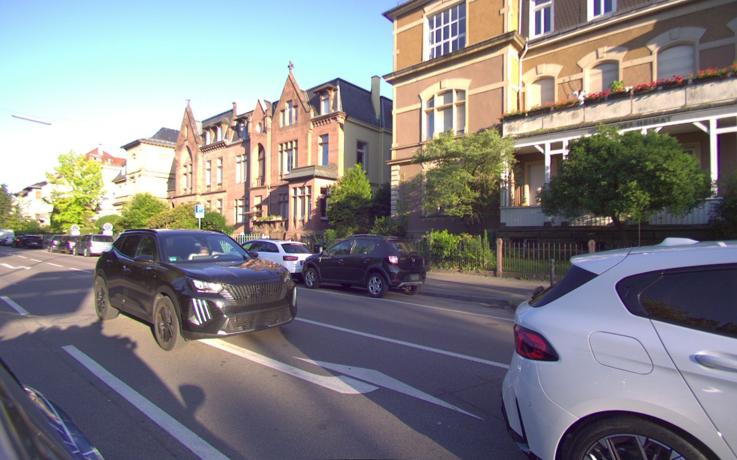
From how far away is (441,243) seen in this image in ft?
50.1

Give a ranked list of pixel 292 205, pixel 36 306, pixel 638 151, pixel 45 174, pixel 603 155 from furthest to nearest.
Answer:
pixel 45 174, pixel 292 205, pixel 603 155, pixel 638 151, pixel 36 306

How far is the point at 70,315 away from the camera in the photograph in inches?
275

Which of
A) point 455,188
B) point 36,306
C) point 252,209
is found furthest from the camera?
point 252,209

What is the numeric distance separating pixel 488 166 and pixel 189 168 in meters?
35.8

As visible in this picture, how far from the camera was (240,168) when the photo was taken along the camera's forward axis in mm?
36918

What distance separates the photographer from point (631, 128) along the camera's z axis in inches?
573

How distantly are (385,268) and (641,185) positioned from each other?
24.6 ft

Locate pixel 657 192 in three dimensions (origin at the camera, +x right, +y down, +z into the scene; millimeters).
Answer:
(8260, -989, 10730)

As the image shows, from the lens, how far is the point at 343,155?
28.1 meters

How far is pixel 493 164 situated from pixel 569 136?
326 centimetres

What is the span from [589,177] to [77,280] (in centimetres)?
1666

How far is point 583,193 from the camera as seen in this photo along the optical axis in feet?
41.4

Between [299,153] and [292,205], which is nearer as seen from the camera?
[292,205]

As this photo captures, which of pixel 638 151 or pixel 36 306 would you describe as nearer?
pixel 36 306

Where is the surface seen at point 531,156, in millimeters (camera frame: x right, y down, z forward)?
(8251, -3441, 18737)

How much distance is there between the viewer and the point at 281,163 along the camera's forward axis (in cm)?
3184

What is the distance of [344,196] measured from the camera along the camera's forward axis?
23894 mm

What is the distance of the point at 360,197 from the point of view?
23926 mm

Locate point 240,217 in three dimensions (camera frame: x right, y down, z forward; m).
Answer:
(-11.56, -1.08, 36.30)

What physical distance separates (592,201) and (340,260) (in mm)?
8005

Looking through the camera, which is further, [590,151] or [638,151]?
[590,151]

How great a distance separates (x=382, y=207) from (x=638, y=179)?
16476 millimetres
